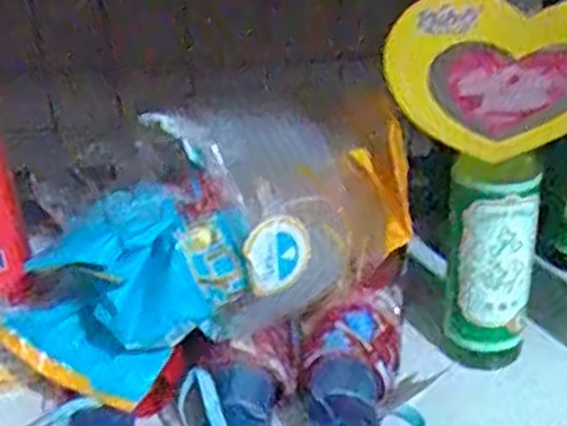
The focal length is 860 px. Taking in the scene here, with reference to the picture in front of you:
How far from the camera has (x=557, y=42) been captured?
297 mm

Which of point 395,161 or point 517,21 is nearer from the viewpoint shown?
point 517,21

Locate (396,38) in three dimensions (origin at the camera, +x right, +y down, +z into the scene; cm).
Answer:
(3.9, -6.0, 29.3)

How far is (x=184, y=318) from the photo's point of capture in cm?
43.9

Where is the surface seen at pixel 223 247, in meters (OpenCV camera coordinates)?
(-0.030, 0.017, 0.426)

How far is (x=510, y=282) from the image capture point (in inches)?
18.98

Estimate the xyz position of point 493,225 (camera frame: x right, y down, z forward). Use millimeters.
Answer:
(113, 7, 463)

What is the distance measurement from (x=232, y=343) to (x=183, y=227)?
0.266ft

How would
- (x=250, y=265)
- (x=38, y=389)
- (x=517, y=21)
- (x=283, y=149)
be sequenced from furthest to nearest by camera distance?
(x=38, y=389) → (x=283, y=149) → (x=250, y=265) → (x=517, y=21)

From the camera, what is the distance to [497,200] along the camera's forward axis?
458 millimetres

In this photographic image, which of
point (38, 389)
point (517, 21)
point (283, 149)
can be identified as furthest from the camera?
point (38, 389)

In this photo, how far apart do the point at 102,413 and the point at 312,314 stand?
12.8 centimetres

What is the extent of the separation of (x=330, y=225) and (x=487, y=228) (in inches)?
3.43

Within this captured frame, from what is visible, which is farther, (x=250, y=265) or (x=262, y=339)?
(x=262, y=339)

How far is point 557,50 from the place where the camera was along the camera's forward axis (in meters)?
0.30

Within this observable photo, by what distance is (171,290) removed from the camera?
0.44 metres

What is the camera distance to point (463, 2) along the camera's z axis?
0.929 ft

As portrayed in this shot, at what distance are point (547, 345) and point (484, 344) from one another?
4.6 centimetres

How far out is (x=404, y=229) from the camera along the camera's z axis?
0.47 meters

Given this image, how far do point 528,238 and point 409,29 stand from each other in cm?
22.4

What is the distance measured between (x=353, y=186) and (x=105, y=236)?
0.443 feet

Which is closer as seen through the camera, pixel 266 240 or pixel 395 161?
pixel 266 240

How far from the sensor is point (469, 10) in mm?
286
